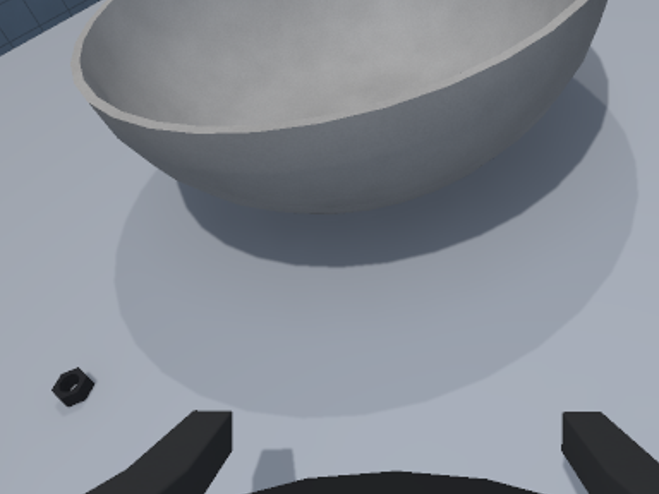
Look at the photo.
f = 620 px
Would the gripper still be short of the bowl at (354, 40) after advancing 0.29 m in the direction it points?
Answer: No.
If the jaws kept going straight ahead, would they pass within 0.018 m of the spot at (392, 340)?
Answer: Yes.
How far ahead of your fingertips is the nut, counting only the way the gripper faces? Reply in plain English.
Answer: Approx. 0.059 m.
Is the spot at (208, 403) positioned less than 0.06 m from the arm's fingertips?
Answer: No.
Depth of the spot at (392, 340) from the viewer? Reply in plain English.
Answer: Around 0.182 m.
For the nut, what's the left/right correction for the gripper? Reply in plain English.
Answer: Around 0.102 m left.
